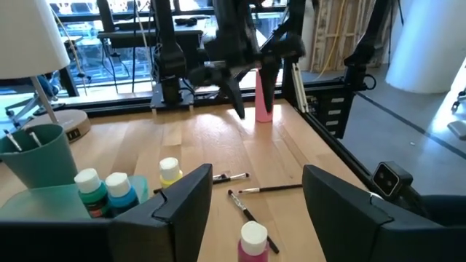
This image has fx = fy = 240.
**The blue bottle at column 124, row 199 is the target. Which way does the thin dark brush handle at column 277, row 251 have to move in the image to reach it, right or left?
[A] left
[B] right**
A

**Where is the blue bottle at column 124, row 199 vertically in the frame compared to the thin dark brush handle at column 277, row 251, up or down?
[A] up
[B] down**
A

